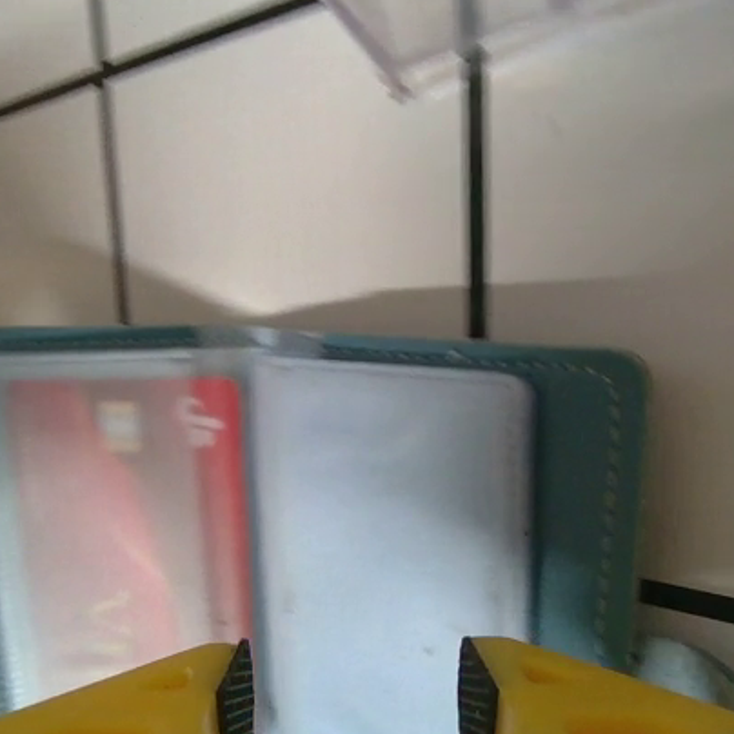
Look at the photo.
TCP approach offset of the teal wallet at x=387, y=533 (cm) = 3.3
